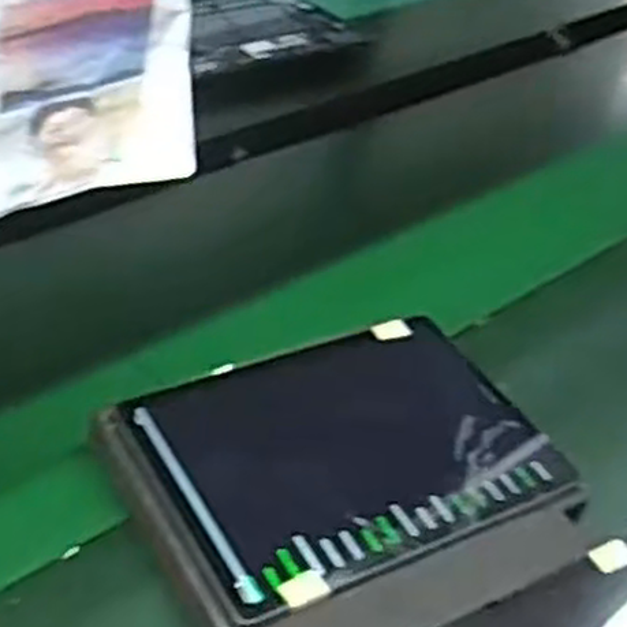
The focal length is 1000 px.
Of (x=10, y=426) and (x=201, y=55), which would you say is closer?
(x=10, y=426)

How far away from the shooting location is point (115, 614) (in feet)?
1.861

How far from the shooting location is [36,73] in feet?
1.250

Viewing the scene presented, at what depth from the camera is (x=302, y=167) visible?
1.893 meters

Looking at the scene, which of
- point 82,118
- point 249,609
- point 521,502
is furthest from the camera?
point 521,502

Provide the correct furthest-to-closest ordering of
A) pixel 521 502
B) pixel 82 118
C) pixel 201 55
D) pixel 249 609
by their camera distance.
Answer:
pixel 201 55 → pixel 521 502 → pixel 249 609 → pixel 82 118

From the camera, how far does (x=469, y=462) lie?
2.209ft

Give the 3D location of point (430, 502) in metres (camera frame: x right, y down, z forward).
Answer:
(0.069, 0.114, 0.637)

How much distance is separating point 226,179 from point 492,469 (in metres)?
1.283

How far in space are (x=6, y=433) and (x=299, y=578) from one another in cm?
22.5

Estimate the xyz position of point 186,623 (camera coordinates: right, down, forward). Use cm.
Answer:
(-7.2, 17.2, 56.8)

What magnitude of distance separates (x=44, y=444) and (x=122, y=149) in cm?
28.5

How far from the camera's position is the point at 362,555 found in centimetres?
59.3

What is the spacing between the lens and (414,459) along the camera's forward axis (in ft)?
2.209

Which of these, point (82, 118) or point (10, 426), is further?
point (10, 426)

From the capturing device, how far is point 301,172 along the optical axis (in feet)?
6.216

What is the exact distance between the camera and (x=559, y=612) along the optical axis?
0.594 m

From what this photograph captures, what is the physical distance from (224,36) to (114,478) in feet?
2.551

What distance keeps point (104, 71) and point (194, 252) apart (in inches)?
58.58

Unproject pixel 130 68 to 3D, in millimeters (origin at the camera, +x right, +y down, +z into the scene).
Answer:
(-79, -105, 418)

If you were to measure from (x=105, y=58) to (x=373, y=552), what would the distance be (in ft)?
1.093

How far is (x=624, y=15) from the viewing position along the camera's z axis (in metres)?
1.411
